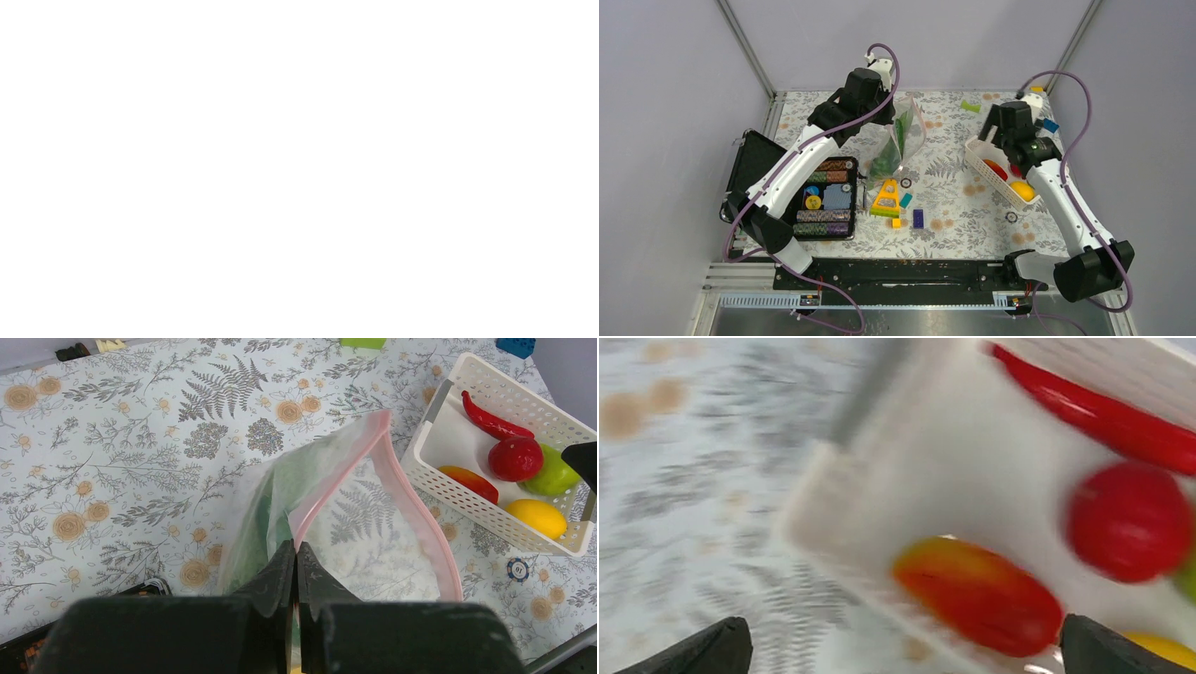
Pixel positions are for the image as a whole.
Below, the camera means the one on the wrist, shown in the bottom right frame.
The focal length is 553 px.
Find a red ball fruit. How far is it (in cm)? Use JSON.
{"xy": [1128, 519], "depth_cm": 30.5}
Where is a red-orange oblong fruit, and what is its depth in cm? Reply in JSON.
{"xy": [979, 594], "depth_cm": 33.3}
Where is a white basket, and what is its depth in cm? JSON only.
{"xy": [896, 414], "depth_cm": 37.7}
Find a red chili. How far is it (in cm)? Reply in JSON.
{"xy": [1114, 422], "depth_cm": 35.5}
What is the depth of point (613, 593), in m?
0.413
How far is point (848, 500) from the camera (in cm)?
38.1
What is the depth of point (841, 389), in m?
0.407
